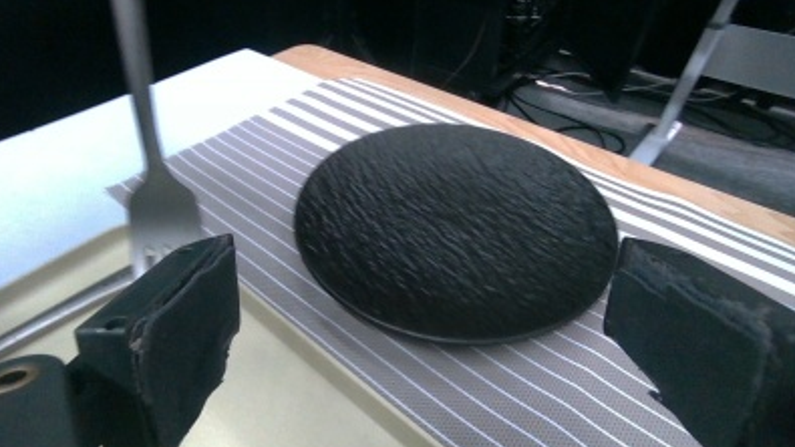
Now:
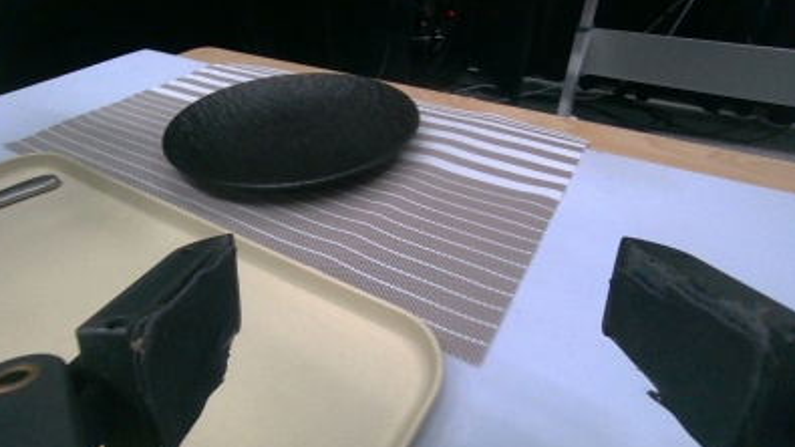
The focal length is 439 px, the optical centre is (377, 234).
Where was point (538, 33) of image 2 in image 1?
[653, 22]
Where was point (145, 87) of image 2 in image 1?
[253, 112]
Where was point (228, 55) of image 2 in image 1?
[334, 59]
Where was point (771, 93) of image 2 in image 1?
out of view
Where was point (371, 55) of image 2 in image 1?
[461, 34]
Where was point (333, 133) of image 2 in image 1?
[496, 228]
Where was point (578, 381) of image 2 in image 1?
out of view
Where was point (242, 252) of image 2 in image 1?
[414, 442]
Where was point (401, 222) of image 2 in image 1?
[608, 402]
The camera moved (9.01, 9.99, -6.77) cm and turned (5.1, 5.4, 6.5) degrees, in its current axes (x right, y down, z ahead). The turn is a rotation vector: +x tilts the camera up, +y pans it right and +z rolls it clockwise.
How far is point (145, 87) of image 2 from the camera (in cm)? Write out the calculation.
Match in image 1: (253, 112)
Lens distortion: small
Corrected for the turn = (253, 112) rotated by (-5.1, -5.4, -6.5) degrees = (199, 167)
Disparity in y = 167 − 87 = 80 px
Pixels from centre = 167 − 234 = -67 px
Depth = (focal length × move down − pixels from centre × move ahead) / disparity = (439 × 9.99 − (-67) × (-6.77)) / 80 = (4385.61 − 453.59) / 80 = 3932.02 / 80 = 49.2 cm
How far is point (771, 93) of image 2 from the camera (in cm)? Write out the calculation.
Match in image 1: out of view, so can't triangulate
Depth ≈ 130.8 cm
